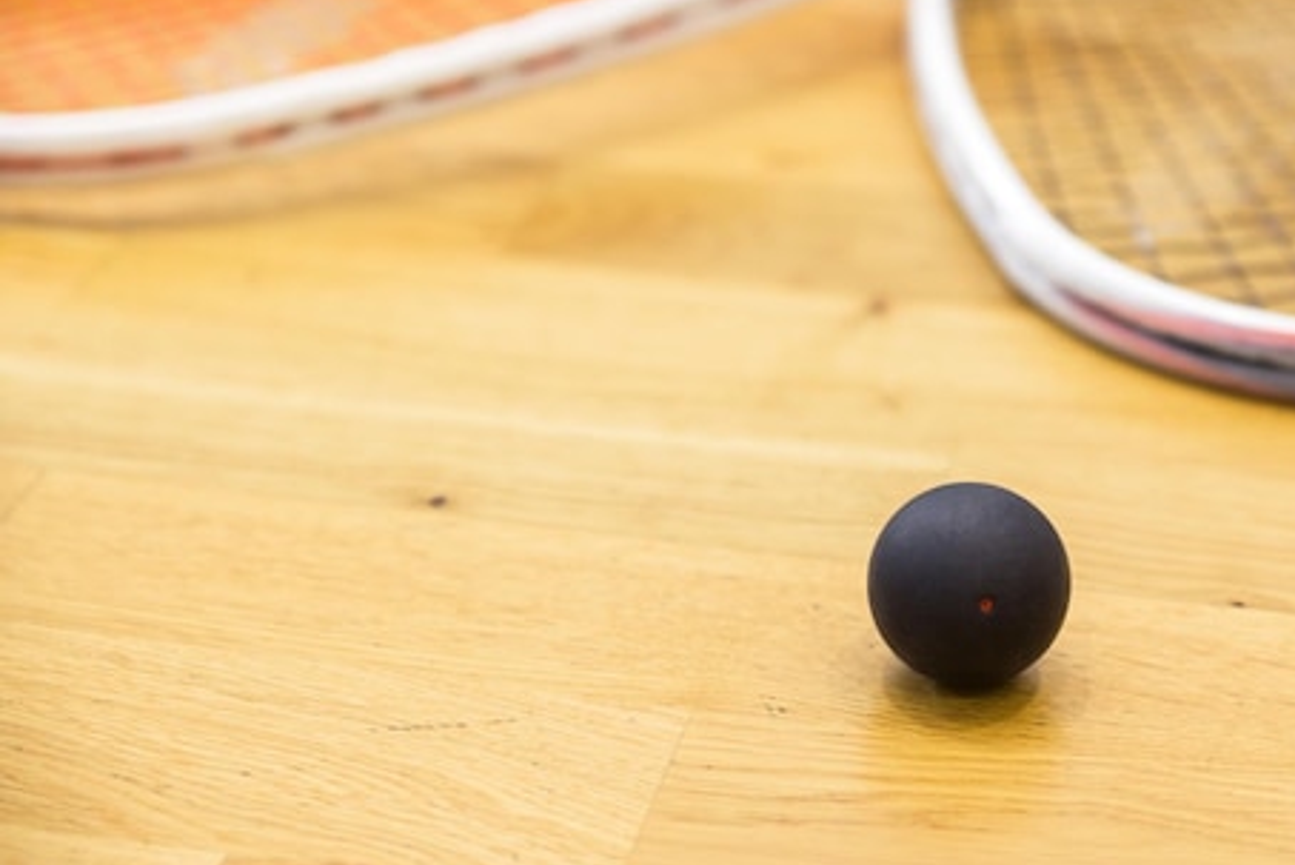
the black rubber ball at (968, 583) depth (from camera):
64 cm
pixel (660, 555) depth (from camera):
70 cm
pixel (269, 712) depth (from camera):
66 cm
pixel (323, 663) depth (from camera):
67 cm
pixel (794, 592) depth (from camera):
69 cm
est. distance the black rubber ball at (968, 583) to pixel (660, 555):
9 cm
